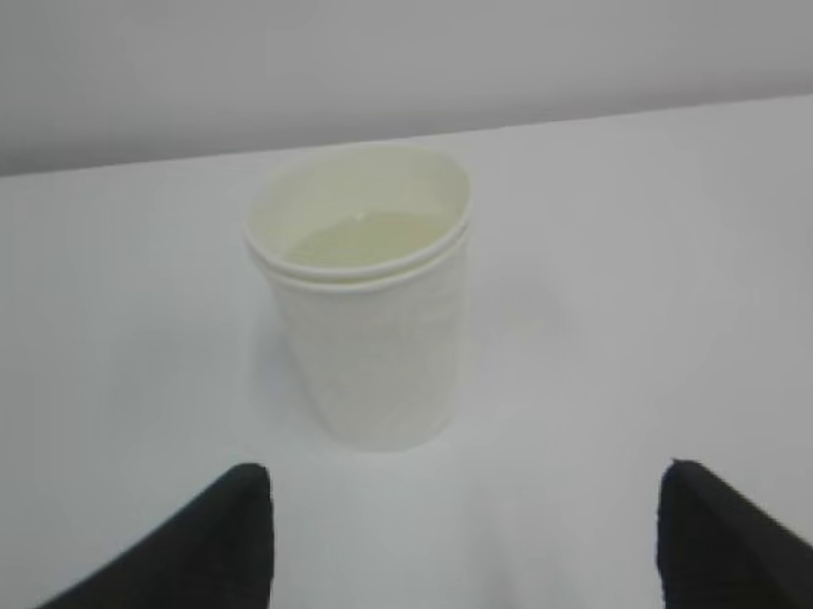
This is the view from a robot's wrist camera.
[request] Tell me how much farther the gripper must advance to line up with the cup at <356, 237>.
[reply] About 5.5 in, forward only.
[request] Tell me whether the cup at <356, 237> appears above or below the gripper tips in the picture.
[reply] In the picture, the cup at <356, 237> is above the gripper tips.
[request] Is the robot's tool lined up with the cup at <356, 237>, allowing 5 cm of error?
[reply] Yes
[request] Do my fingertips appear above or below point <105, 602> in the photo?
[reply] The fingertips appear above point <105, 602> in the photo.
